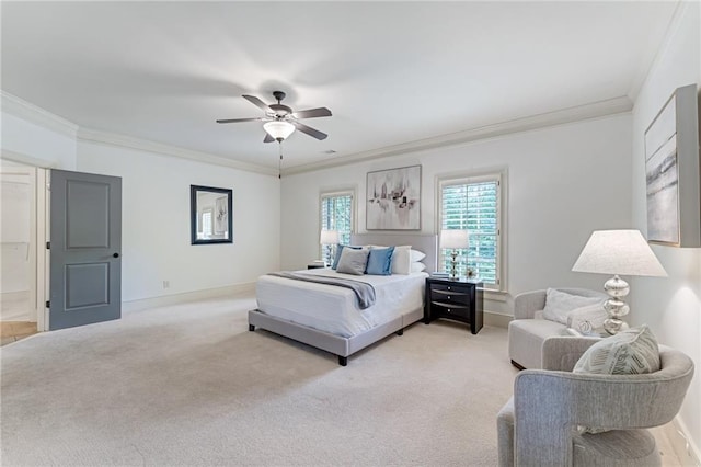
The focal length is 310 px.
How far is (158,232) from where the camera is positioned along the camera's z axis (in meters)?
5.25

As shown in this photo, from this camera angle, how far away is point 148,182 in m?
5.13

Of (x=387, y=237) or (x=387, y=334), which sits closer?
(x=387, y=334)

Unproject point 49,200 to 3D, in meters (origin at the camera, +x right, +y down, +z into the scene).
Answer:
(-3.84, -0.43, 3.98)

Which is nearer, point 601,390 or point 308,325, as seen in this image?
point 601,390

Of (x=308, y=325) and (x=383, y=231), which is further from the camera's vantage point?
(x=383, y=231)

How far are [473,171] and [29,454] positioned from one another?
4.97 metres

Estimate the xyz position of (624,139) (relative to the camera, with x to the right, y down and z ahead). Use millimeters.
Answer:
(3021, -1031, 3432)

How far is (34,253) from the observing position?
405 cm

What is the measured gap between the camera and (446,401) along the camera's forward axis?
7.72 ft

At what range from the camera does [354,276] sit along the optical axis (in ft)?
13.5

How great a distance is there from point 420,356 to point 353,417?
126 centimetres

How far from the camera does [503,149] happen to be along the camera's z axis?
13.8 ft

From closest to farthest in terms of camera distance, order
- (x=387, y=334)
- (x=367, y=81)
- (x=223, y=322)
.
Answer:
(x=367, y=81)
(x=387, y=334)
(x=223, y=322)

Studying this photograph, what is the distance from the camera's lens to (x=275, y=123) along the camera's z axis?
319cm

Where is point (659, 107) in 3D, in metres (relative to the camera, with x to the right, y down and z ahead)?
(2.41, -0.98, 2.43)

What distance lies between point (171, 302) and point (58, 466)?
4004mm

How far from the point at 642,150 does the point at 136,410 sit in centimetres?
486

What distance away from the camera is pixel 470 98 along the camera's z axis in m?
3.35

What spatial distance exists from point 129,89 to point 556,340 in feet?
13.9

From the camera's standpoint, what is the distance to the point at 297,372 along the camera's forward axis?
285 cm

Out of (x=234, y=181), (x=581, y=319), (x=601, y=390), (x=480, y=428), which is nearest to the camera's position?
(x=601, y=390)

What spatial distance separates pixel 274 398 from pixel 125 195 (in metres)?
4.28
